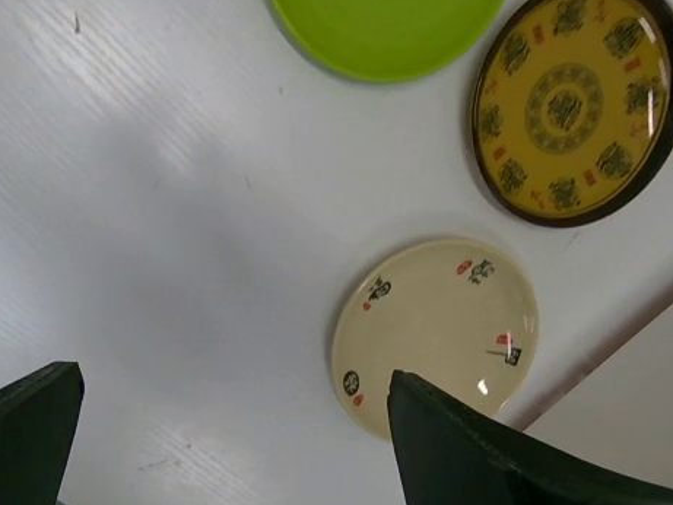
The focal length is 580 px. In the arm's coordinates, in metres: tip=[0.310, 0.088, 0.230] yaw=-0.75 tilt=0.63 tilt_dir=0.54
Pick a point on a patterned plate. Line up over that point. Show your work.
Patterned plate: at (580, 104)
Going straight down, the gripper lands at: (176, 246)
Gap right in the picture ≈ 0.259 m
Gap up in the picture ≈ 0.088 m
Picture right, in the arm's axes = (cos(yaw), sin(yaw)) = (cos(-0.75), sin(-0.75)) = (0.732, -0.682)
Picture up, in the arm's axes = (-sin(yaw), cos(yaw)) = (0.682, 0.732)
Move = gap right × picture right + gap up × picture up = 0.259 × (0.732, -0.682) + 0.088 × (0.682, 0.732) = (0.250, -0.112) m
Target = tip + move = (0.310, 0.088) + (0.250, -0.112) = (0.560, -0.024) m
Length of the move = √(0.250² + (-0.112)²) = 0.274 m
Lined up before moving (within 0.02 m)? 0.274 ≥ 0.02, so no
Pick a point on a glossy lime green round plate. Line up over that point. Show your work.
Glossy lime green round plate: at (389, 21)
Going straight down, the gripper lands at: (176, 246)
Gap right in the picture ≈ 0.124 m
Gap up in the picture ≈ 0.129 m
Picture right, in the arm's axes = (cos(yaw), sin(yaw)) = (cos(-0.75), sin(-0.75)) = (0.732, -0.682)
Picture up, in the arm's axes = (-sin(yaw), cos(yaw)) = (0.682, 0.732)
Move = gap right × picture right + gap up × picture up = 0.124 × (0.732, -0.682) + 0.129 × (0.682, 0.732) = (0.179, 0.010) m
Target = tip + move = (0.310, 0.088) + (0.179, 0.010) = (0.489, 0.098) m
Length of the move = √(0.179² + 0.010²) = 0.179 m
Lined up before moving (within 0.02 m)? 0.179 ≥ 0.02, so no
